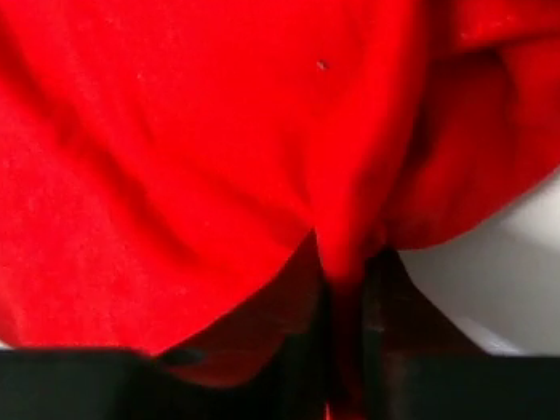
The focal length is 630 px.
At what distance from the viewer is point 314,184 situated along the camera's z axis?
11.5 centimetres

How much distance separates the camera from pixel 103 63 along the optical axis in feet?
0.571

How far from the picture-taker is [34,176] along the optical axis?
0.726 ft

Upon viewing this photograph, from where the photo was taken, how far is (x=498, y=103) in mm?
102

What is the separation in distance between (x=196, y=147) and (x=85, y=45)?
0.163ft

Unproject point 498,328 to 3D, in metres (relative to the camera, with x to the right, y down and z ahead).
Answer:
(0.047, 0.026, 0.132)

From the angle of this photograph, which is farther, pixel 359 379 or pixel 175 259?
pixel 175 259

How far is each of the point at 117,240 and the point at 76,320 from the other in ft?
0.186

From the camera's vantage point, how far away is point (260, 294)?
10.4 centimetres

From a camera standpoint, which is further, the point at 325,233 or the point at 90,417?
the point at 325,233

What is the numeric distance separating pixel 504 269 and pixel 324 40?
59mm

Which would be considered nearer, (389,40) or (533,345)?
(389,40)

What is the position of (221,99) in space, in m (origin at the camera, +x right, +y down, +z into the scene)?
(-0.012, -0.024, 0.140)

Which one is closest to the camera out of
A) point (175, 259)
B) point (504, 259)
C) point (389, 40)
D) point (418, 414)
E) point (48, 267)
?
point (418, 414)

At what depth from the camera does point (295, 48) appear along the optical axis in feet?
0.389

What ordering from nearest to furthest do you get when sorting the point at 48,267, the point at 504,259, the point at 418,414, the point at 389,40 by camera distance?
the point at 418,414 → the point at 389,40 → the point at 504,259 → the point at 48,267

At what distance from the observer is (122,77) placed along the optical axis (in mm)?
169

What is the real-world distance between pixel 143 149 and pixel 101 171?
22mm

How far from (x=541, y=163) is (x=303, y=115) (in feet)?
0.156

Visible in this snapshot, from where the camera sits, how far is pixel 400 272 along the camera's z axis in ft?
0.366

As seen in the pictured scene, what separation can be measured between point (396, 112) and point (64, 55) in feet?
0.398

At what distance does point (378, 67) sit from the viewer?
0.100 meters

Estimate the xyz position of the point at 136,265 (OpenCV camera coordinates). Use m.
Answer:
(-0.039, 0.015, 0.183)
